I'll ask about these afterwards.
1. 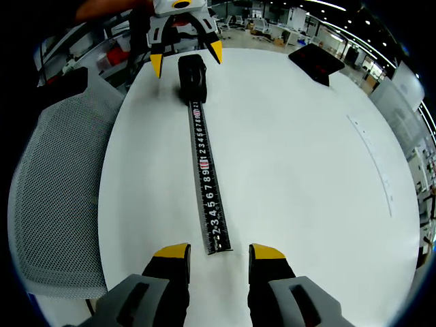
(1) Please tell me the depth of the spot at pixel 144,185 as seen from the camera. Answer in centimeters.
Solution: 17.4 cm.
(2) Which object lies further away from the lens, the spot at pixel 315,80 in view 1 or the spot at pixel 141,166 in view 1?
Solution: The spot at pixel 315,80 in view 1.
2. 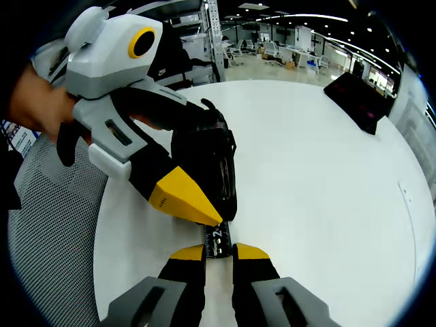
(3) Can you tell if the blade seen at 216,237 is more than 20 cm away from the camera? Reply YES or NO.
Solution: NO.
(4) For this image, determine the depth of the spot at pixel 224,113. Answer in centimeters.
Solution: 25.7 cm.
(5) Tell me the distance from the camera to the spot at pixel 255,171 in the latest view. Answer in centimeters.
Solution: 17.4 cm.
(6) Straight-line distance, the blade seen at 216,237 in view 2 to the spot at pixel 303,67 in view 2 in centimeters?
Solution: 475.1 cm.
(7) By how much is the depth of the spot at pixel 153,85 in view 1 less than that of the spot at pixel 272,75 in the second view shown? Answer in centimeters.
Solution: 200.9 cm.
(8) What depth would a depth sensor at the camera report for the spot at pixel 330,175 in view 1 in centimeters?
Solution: 17.8 cm.
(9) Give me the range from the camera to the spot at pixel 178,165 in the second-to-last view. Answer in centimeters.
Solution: 18.6 cm.
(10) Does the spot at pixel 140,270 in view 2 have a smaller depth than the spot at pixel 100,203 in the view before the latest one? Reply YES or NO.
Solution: YES.
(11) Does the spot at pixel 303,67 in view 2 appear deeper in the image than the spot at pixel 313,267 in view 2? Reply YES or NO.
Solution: YES.
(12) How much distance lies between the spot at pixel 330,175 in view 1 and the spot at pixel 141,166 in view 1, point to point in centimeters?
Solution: 28.7 cm.
